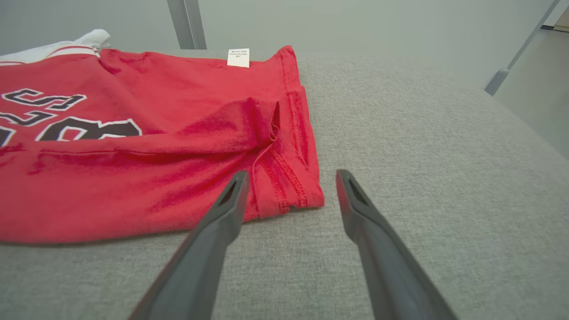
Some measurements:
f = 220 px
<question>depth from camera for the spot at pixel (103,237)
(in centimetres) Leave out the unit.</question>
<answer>12.2</answer>
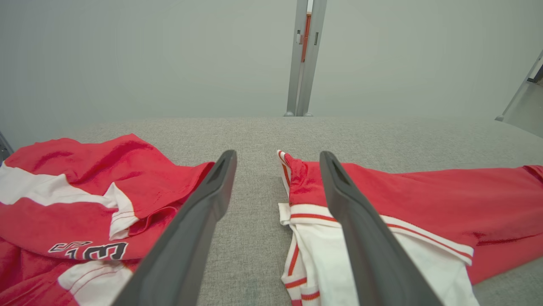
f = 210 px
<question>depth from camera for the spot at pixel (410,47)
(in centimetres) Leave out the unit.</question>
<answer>68.1</answer>
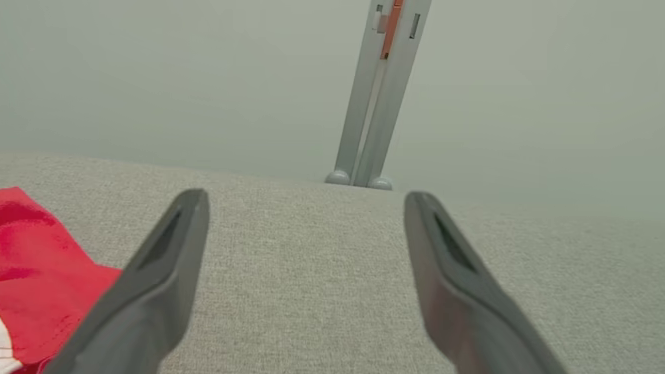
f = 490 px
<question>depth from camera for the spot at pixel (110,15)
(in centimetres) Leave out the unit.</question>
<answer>64.8</answer>
